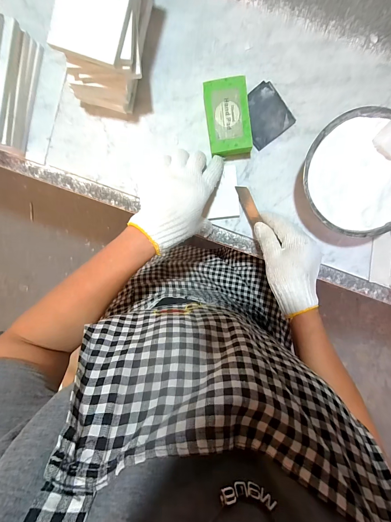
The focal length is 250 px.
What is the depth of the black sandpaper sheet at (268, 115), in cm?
36.5
